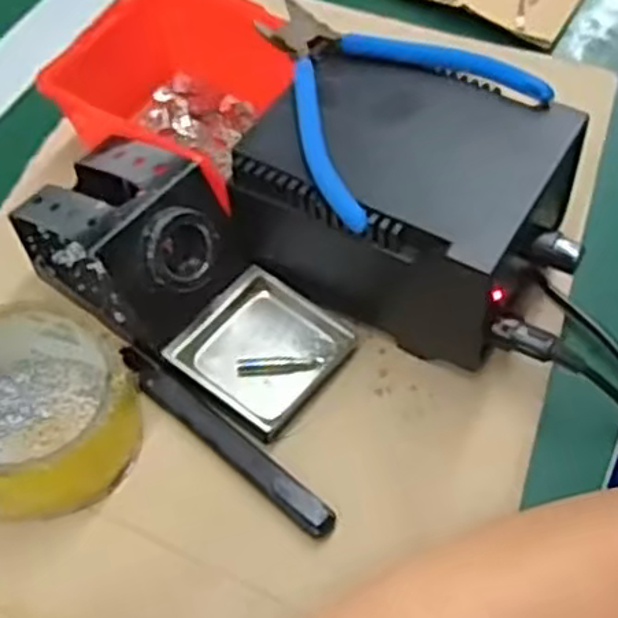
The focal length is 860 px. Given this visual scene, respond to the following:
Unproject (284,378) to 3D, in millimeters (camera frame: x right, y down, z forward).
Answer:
(-12, 35, 423)

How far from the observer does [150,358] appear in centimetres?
42.7

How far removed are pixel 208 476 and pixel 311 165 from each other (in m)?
0.15

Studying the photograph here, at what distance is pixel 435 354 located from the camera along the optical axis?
17.14 inches

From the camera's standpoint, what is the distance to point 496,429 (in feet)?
1.36

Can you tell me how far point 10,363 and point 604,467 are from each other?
29.0 centimetres

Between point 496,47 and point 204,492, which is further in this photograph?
point 496,47

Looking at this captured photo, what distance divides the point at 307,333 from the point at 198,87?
0.627ft

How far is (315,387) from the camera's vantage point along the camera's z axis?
0.42 meters

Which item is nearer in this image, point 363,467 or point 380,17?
point 363,467

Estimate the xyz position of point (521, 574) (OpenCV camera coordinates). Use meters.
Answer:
(0.079, 0.099, 0.309)

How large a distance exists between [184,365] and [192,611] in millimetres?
117

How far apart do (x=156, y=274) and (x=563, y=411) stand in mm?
206

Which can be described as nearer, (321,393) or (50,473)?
(50,473)

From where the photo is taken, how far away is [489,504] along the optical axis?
1.304ft

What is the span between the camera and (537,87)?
1.341ft

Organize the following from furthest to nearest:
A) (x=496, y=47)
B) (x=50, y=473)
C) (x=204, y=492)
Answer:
1. (x=496, y=47)
2. (x=204, y=492)
3. (x=50, y=473)

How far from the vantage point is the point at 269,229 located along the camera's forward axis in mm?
446

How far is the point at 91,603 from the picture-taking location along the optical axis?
37.4cm

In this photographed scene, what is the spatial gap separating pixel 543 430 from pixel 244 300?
0.538 ft

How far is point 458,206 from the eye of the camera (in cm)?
37.9

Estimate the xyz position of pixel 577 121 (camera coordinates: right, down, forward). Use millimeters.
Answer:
(128, -89, 407)

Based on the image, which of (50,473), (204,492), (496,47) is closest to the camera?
(50,473)
